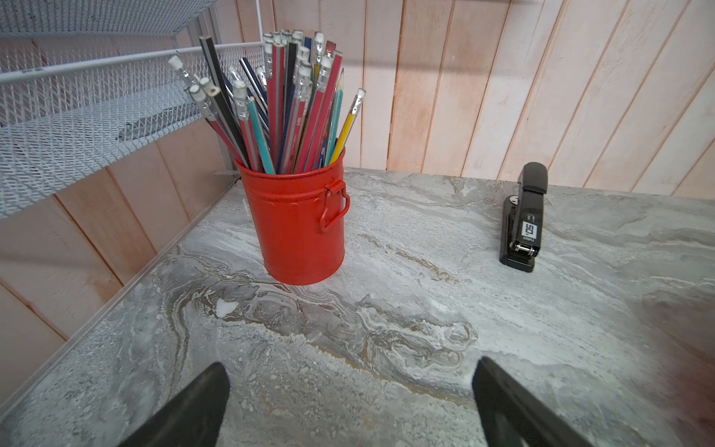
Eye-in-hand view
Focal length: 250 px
[request] How far in front of the tool tip does the stapler sit along the approach axis, ignoring sideways offset? Use a full sentence.
[reply] Only counting the approach direction, the stapler is forward of the fingertip plane by 19.1 cm.
[request] which way to nudge the arm for the stapler, left or right
Use a full sentence.
[reply] Relative to my fingers, the stapler is on my right.
